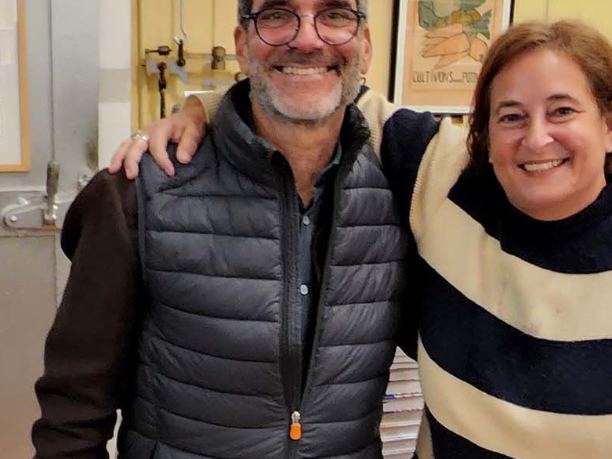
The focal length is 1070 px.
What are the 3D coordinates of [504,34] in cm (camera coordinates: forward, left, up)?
(142, -26, 25)

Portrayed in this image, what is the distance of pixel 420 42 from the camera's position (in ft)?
13.4

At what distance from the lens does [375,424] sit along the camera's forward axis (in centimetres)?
152

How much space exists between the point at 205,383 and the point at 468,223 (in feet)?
1.35

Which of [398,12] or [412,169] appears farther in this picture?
[398,12]

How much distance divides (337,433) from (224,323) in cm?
22

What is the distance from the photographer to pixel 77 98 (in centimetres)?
357

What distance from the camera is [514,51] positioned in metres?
1.37

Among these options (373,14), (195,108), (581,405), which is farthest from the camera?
(373,14)

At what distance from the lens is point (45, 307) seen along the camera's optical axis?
3.63m

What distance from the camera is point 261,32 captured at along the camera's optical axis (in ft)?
4.65

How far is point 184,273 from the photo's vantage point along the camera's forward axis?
4.63ft

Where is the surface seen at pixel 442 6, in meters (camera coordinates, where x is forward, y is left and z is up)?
(4.09, -0.52, 0.83)

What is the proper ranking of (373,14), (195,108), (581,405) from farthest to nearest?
(373,14) → (195,108) → (581,405)

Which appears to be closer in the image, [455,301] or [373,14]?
[455,301]

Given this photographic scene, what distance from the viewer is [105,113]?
3640 millimetres

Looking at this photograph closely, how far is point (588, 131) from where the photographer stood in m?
1.32

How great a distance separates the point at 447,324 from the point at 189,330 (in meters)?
0.34

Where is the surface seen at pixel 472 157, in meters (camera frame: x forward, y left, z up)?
(1.47, -0.23, 0.10)

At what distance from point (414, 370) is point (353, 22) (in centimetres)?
86

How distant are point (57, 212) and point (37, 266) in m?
0.20

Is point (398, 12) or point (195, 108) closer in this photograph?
point (195, 108)

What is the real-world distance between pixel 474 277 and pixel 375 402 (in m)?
0.24
